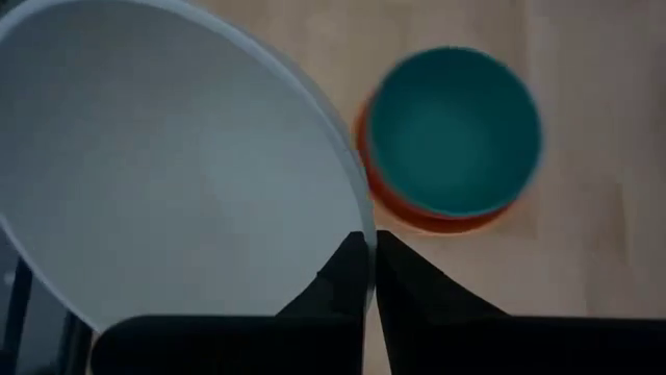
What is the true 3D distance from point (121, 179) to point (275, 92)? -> 8.3 centimeters.
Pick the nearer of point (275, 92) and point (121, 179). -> Point (275, 92).
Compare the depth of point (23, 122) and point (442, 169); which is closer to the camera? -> Point (23, 122).
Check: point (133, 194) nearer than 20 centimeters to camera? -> Yes.
